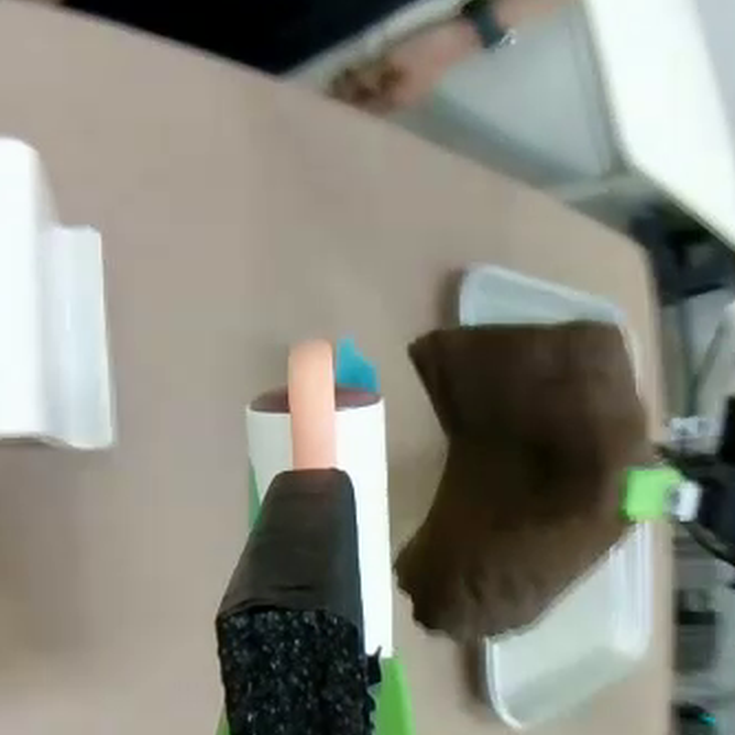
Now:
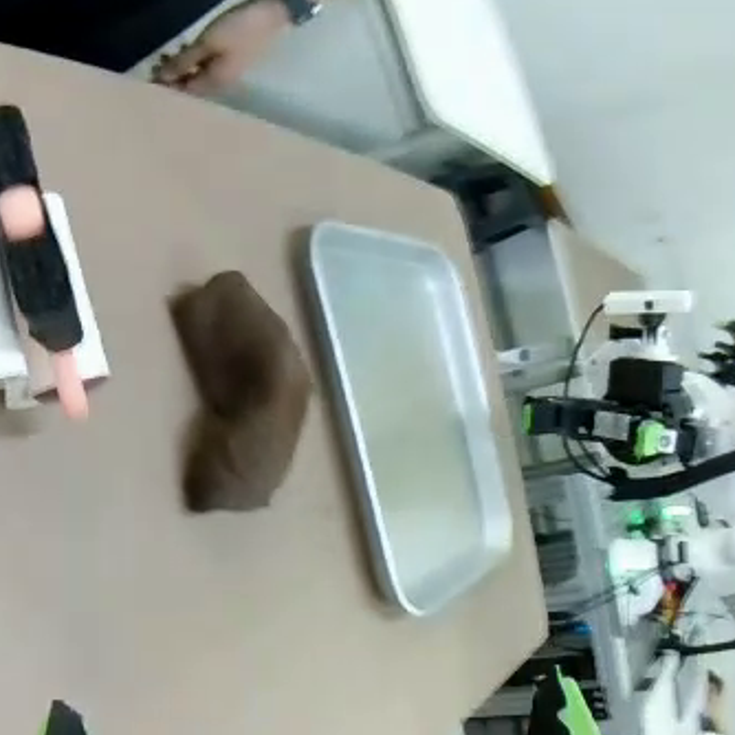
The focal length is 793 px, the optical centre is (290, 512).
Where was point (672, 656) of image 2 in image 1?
out of view
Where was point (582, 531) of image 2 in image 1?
[727, 623]
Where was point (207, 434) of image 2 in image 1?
hidden
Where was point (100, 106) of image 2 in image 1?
[233, 110]
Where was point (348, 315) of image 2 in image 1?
hidden
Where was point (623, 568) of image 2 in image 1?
out of view
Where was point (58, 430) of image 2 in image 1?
[120, 477]
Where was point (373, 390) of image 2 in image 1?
hidden
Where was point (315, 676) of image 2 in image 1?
out of view
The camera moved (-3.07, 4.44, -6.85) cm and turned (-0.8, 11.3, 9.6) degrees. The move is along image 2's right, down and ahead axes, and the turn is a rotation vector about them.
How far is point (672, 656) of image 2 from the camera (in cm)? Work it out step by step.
Same point in image 1: out of view, so can't triangulate
Estimated depth ≈ 228.9 cm
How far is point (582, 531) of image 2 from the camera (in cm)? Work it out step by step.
Same point in image 1: (727, 623)
Lens distortion: too large to triangulate
Estimated depth ≈ 199.9 cm
